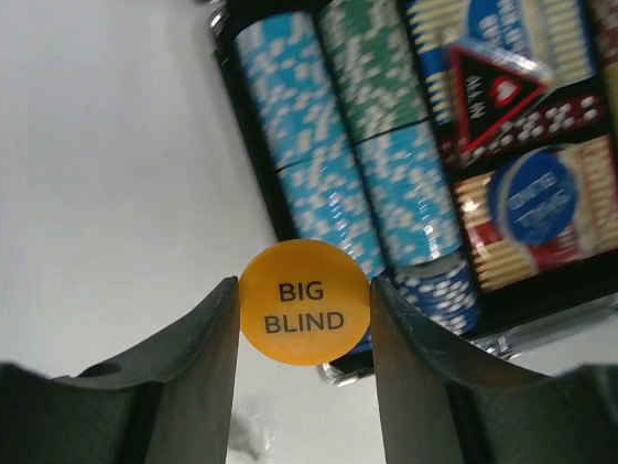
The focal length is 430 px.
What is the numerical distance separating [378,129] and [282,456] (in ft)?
0.692

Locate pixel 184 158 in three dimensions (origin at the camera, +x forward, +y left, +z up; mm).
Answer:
(251, 72, 43)

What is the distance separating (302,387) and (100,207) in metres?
0.163

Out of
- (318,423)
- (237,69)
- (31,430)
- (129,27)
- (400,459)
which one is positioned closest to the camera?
(31,430)

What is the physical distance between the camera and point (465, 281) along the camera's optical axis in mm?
226

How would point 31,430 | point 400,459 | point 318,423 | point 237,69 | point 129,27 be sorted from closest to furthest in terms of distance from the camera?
1. point 31,430
2. point 400,459
3. point 237,69
4. point 129,27
5. point 318,423

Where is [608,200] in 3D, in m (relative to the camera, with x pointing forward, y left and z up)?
(0.238, -0.168, 0.018)

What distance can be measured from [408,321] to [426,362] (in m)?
0.025

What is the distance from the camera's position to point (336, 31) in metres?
0.209

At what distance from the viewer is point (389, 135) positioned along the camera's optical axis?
0.211m

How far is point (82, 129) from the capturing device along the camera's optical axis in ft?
0.809

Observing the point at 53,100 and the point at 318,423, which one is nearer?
the point at 53,100

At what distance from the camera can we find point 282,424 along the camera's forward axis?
0.271 meters

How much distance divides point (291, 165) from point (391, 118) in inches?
2.12

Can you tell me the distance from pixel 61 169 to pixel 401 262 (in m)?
0.200

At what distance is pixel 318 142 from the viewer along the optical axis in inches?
8.20

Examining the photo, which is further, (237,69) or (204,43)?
(204,43)

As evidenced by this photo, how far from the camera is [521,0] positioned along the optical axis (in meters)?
0.225

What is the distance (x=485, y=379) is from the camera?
0.065m

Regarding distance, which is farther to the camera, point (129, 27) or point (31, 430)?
point (129, 27)

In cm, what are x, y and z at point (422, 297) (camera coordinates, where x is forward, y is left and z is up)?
(22.4, -5.9, -3.4)

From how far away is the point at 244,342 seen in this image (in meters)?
0.265

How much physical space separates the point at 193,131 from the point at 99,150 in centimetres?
5.5
